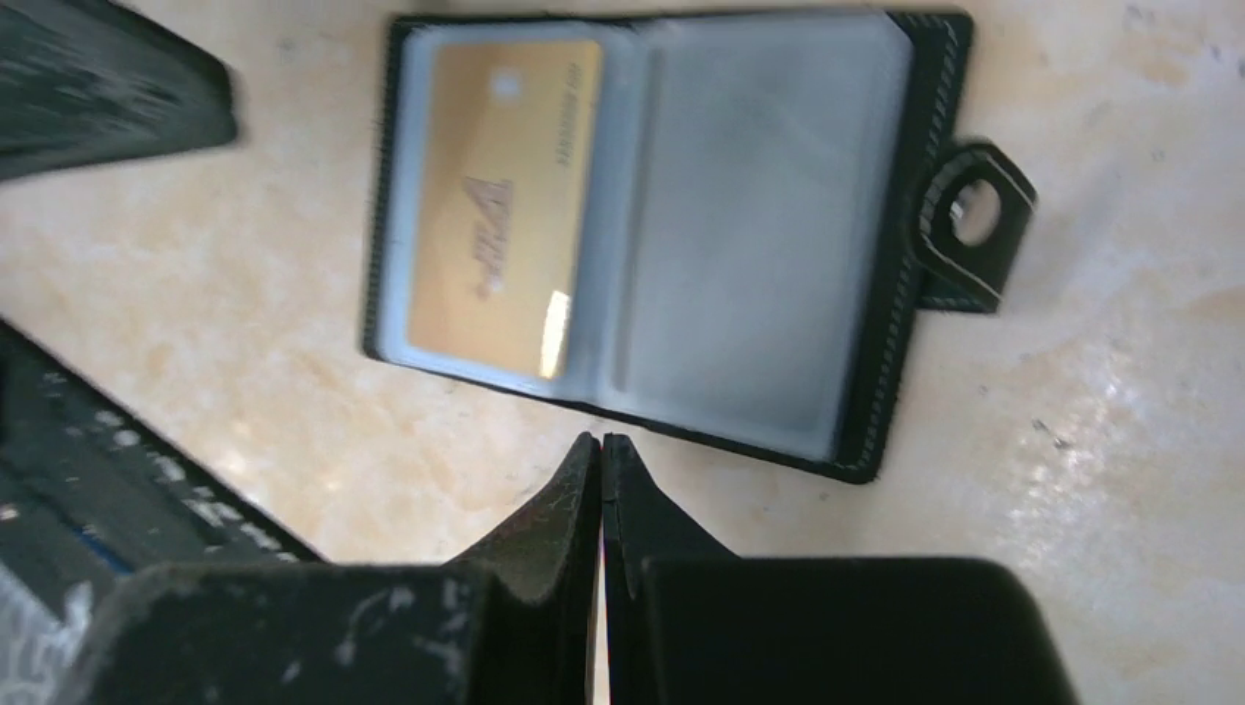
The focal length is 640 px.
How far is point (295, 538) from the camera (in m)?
0.24
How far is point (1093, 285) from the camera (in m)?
0.13
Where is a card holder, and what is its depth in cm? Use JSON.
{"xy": [684, 265], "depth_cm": 15.3}
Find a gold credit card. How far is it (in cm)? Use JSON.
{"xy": [511, 106], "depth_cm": 16.7}
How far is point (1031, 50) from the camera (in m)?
0.13
